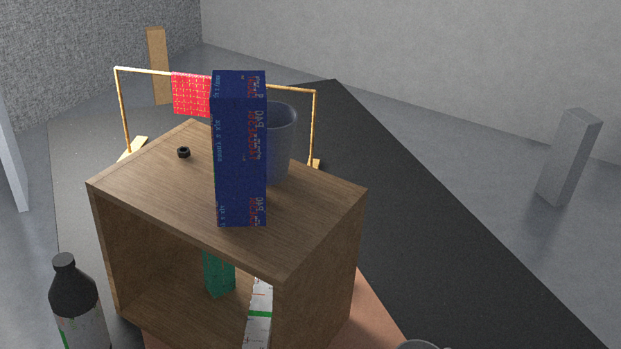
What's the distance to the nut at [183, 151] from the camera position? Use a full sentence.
From the lens, the nut at [183, 151] is about 87.0 centimeters away.
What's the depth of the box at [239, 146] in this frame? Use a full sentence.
In camera coordinates, the box at [239, 146] has a depth of 67.1 centimeters.
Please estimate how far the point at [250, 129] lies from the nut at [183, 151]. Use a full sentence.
The vector from the point at [250, 129] to the nut at [183, 151] has a length of 25.0 centimeters.
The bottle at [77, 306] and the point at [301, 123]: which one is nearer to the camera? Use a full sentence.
The bottle at [77, 306] and the point at [301, 123] differ in depth, and the closer of them is the bottle at [77, 306].
